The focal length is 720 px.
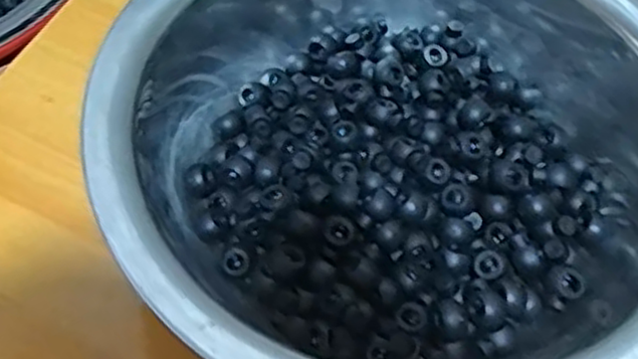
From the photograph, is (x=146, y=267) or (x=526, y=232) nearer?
(x=146, y=267)

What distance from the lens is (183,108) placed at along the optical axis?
1.291 feet

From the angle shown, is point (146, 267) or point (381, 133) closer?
point (146, 267)

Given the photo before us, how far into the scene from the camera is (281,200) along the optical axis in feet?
1.22

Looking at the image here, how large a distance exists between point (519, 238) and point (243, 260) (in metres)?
0.14

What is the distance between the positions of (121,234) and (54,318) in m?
0.11

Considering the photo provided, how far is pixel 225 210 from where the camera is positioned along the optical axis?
387 millimetres

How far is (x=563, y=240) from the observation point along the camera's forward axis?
1.231ft

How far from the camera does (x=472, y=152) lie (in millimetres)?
398

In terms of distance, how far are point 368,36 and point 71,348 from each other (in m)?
0.24

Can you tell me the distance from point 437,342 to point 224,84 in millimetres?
185

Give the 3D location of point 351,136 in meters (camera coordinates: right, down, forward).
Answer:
(0.017, -0.025, 0.402)

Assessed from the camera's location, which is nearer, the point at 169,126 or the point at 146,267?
the point at 146,267

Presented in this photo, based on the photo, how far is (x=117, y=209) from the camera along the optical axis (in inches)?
11.86

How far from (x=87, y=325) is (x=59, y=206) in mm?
72

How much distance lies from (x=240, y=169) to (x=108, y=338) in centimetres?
10.9

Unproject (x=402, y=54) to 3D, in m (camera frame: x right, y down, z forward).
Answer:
(0.049, -0.076, 0.435)

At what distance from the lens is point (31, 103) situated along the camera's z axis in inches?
17.26

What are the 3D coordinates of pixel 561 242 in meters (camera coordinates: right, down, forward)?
(0.117, 0.029, 0.375)

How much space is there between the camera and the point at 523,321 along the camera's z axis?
364mm

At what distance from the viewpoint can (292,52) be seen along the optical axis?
0.45m
